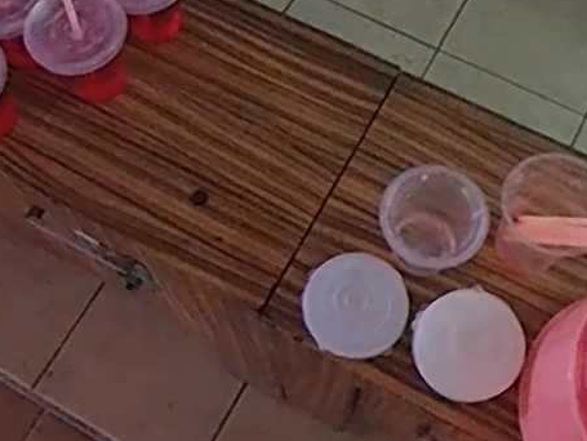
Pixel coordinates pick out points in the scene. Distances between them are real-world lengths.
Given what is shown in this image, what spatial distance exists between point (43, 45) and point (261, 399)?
28.19 inches

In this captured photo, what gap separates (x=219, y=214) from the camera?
0.78 m

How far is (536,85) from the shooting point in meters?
1.45

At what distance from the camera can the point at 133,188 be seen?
79.1cm

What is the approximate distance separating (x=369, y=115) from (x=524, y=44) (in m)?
0.79

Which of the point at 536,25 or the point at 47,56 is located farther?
the point at 536,25

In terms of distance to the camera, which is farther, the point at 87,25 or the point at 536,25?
the point at 536,25

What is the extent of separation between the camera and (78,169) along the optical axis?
799 mm

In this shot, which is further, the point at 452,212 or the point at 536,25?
the point at 536,25

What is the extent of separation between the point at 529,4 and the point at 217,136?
93.6 cm

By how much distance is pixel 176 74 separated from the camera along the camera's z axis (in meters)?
0.83

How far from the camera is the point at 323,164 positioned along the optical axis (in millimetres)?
795

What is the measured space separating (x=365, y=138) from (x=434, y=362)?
230mm

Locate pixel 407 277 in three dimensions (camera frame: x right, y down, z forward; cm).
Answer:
(10.4, 5.3, 74.5)

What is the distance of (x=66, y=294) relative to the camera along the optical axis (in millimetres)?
1312

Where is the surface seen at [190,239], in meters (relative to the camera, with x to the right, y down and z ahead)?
(-0.098, 0.018, 0.774)

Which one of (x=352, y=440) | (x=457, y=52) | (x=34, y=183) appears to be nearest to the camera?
(x=34, y=183)

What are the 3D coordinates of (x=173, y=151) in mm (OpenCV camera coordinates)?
(-119, -69, 806)

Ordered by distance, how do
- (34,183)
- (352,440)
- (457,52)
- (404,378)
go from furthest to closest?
1. (457,52)
2. (352,440)
3. (34,183)
4. (404,378)

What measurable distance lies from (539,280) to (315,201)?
0.725 feet

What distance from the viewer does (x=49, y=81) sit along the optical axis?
0.81 meters

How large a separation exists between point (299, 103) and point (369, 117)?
0.07 meters

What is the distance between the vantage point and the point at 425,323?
28.17 inches
